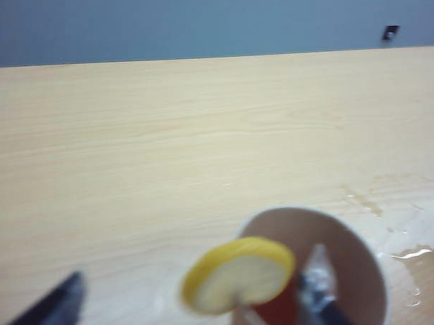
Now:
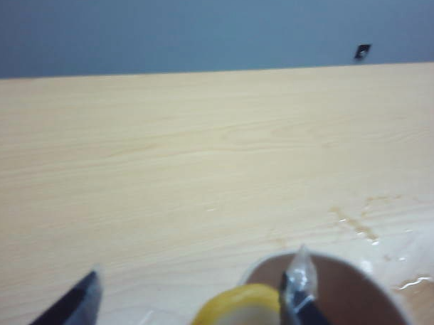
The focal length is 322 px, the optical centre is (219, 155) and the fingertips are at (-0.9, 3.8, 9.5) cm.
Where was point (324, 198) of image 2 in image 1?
[334, 176]
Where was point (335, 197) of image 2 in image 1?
[345, 175]
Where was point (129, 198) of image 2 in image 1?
[153, 173]
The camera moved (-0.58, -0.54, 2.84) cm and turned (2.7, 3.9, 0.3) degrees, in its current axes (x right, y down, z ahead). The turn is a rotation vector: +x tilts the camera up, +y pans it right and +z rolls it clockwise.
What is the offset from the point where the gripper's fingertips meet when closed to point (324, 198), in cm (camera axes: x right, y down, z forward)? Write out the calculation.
Match in image 1: (334, 176)
Lens distortion: small
Without the rotation = (334, 176) rotated by (-2.7, -3.9, -0.3) degrees = (310, 190)
Shift in x = 310 - 324 = -14 px
Pixels from centre = 310 - 219 = 91 px
Depth = (focal length * move right - pixels from centre * move ahead) / shift = (322 * (-0.58) - 91 * 2.84) / (-14) = (-186.76 - 258.44) / (-14) = -445.2 / (-14) = 31.8 cm
Right of the camera = (x - centre x) * depth / focal length = (324 - 219) * 31.8 / 322 = 10.4 cm
Down from the camera = (y - centre y) * depth / focal length = (198 - 155) * 31.8 / 322 = 4.2 cm
Offset = (right, down, depth) - fingertips = (10.4, 4.2, 31.8) - (-0.9, 3.8, 9.5) = (11.3, 0.4, 22.3) cm
Between the fingers? no
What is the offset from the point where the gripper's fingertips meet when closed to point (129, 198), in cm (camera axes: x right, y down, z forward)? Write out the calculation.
Match in image 1: (153, 173)
Lens distortion: small
Without the rotation = (153, 173) rotated by (-2.7, -3.9, -0.3) degrees = (130, 189)
Shift in y = 189 - 198 = -9 px, too small to triangulate
Estimated depth ≈ 29.0 cm
Right of the camera = (x - centre x) * depth / focal length = (129 - 219) * 29.0 / 322 = -8.1 cm
Down from the camera = (y - centre y) * depth / focal length = (198 - 155) * 29.0 / 322 = 3.9 cm
Offset = (right, down, depth) - fingertips = (-8.1, 3.9, 29.0) - (-0.9, 3.8, 9.5) = (-7.2, 0.1, 19.5) cm
Between the fingers? no
